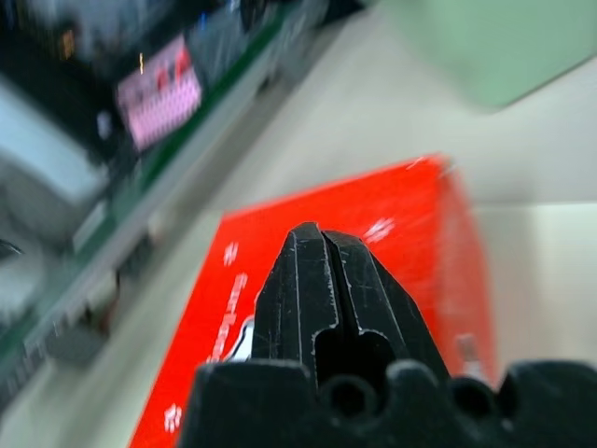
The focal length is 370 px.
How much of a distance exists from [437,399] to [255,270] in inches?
5.88

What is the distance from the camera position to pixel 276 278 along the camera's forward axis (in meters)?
0.073

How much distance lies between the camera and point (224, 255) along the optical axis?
221 millimetres

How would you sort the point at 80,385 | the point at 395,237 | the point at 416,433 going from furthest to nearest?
the point at 80,385 → the point at 395,237 → the point at 416,433

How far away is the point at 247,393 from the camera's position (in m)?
0.046

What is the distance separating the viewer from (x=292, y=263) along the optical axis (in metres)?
0.073

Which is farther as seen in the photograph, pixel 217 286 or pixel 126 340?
pixel 126 340

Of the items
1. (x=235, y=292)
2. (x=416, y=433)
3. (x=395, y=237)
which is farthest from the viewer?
(x=235, y=292)

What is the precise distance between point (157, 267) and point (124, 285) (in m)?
0.061

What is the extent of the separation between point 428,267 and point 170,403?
129 millimetres

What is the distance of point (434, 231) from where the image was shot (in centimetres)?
13.3

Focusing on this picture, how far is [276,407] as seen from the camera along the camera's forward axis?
0.046 m

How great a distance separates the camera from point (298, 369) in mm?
50

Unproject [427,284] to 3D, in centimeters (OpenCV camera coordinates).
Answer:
(4.3, 2.0, 11.9)

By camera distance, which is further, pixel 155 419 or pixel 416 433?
pixel 155 419

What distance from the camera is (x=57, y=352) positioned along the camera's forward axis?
0.393 m

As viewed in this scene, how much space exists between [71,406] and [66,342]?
0.230 ft

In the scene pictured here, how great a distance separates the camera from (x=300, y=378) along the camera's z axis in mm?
49

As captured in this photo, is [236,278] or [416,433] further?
[236,278]

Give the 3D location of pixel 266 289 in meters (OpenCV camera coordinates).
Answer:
(-0.006, 0.013, 0.072)

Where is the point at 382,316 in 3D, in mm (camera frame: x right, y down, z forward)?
(15, 16, 63)

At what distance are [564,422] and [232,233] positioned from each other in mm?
198

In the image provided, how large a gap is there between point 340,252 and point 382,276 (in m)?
0.010
